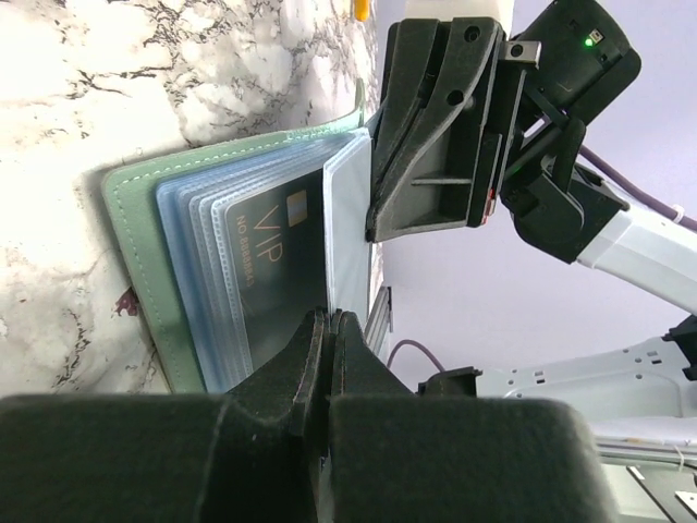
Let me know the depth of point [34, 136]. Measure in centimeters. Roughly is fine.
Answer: 10cm.
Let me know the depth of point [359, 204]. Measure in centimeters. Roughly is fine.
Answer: 16cm.
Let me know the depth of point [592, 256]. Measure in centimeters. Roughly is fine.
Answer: 32cm.
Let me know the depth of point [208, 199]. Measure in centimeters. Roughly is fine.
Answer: 12cm.
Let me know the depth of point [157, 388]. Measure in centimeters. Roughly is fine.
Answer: 14cm.
